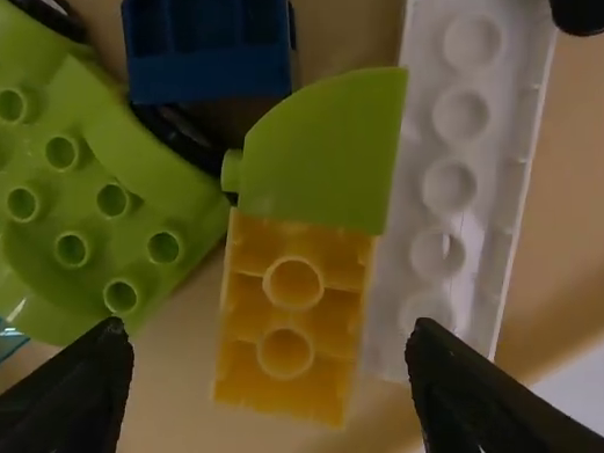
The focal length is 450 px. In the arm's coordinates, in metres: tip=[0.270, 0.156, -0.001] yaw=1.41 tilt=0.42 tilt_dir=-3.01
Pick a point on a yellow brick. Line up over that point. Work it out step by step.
Yellow brick: pixel (284, 389)
Spot straight below the gripper: (281, 296)
Error right in the image ≈ 0.003 m
Error up in the image ≈ -0.012 m
Image right, in the arm's axes = (cos(yaw), sin(yaw)) = (cos(1.41), sin(1.41)) = (0.160, 0.987)
Image up, in the arm's axes = (-sin(yaw), cos(yaw)) = (-0.987, 0.160)
Move = error right × image right + error up × image up = 0.003 × (0.160, 0.987) + (-0.012) × (-0.987, 0.160) = (0.012, 0.001) m
Goal = tip + move = (0.270, 0.156) + (0.012, 0.001) = (0.282, 0.157) m
Length of the move = √(0.012² + 0.001²) = 0.012 m
Lined up already (within 0.02 m)? 0.012 < 0.02, so yes
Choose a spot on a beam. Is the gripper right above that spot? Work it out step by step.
Beam: pixel (452, 188)
Spot straight below the gripper: (281, 296)
Error right in the image ≈ 0.041 m
Error up in the image ≈ 0.032 m
Image right, in the arm's axes = (cos(yaw), sin(yaw)) = (cos(1.41), sin(1.41)) = (0.160, 0.987)
Image up, in the arm's axes = (-sin(yaw), cos(yaw)) = (-0.987, 0.160)
Move = error right × image right + error up × image up = 0.041 × (0.160, 0.987) + 0.032 × (-0.987, 0.160) = (-0.025, 0.046) m
Goal = tip + move = (0.270, 0.156) + (-0.025, 0.046) = (0.245, 0.202) m
Length of the move = √((-0.025)² + 0.046²) = 0.052 m
Lined up (within 0.02 m)? 0.052 ≥ 0.02, so no
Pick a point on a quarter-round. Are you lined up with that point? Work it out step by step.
Quarter-round: pixel (330, 145)
Spot straight below the gripper: (281, 296)
Error right in the image ≈ 0.013 m
Error up in the image ≈ 0.042 m
Image right, in the arm's axes = (cos(yaw), sin(yaw)) = (cos(1.41), sin(1.41)) = (0.160, 0.987)
Image up, in the arm's axes = (-sin(yaw), cos(yaw)) = (-0.987, 0.160)
Move = error right × image right + error up × image up = 0.013 × (0.160, 0.987) + 0.042 × (-0.987, 0.160) = (-0.039, 0.020) m
Goal = tip + move = (0.270, 0.156) + (-0.039, 0.020) = (0.231, 0.176) m
Length of the move = √((-0.039)² + 0.020²) = 0.044 m
Lined up (within 0.02 m)? 0.044 ≥ 0.02, so no
